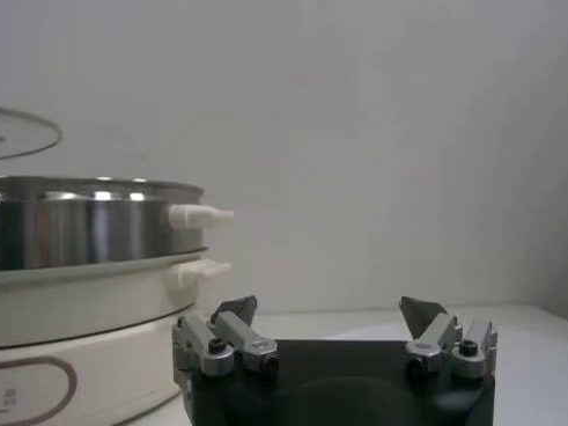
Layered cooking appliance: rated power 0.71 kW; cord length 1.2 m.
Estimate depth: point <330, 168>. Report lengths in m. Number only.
0.74
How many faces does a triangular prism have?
A triangular prism has five faces.
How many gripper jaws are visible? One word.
Two
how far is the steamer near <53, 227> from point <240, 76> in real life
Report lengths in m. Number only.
0.53
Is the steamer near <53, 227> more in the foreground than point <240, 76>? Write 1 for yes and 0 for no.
1
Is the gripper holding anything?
No, there is nothing between its jaws.
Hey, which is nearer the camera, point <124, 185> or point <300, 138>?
point <124, 185>
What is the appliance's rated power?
0.71 kW
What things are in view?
A white and metallic layered cooking appliance with a clear lid, and a robot gripper, on a white surface by a pale wall.
